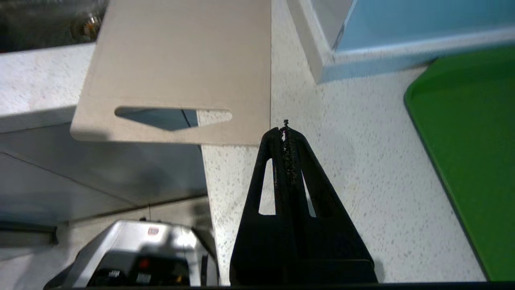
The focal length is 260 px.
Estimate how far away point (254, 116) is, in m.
0.355
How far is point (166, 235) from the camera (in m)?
0.806
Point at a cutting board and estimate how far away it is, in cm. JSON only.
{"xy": [181, 55], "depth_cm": 37.9}
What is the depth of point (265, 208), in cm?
30.1
